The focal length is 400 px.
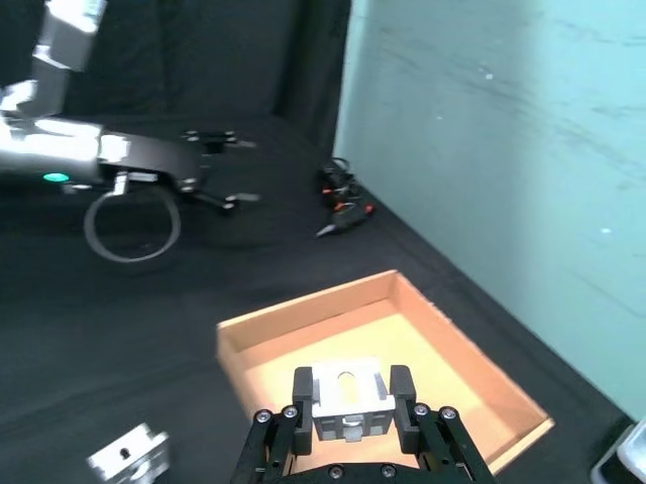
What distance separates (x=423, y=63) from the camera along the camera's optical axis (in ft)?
2.885

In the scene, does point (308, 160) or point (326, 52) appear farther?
point (326, 52)

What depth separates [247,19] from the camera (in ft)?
2.724

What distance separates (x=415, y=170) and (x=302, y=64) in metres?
0.382

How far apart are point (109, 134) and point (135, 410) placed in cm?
24.8

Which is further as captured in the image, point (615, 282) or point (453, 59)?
point (453, 59)

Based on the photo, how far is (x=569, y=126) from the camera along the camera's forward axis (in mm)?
636

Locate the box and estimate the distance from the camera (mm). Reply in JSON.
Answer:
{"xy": [304, 314], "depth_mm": 386}

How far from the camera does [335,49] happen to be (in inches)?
39.04

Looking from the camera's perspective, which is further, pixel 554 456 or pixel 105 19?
pixel 105 19

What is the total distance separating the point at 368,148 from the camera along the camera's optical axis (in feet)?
3.615

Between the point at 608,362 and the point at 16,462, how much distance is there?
780 millimetres

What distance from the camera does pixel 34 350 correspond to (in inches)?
12.85

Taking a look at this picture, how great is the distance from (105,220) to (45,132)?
0.153 m

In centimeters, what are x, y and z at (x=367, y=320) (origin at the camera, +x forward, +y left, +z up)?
(42.3, -4.9, -8.2)

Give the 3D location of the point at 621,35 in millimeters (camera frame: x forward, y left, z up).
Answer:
(558, -422, 293)

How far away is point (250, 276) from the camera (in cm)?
44.7

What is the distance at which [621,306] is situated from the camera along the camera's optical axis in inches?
24.31
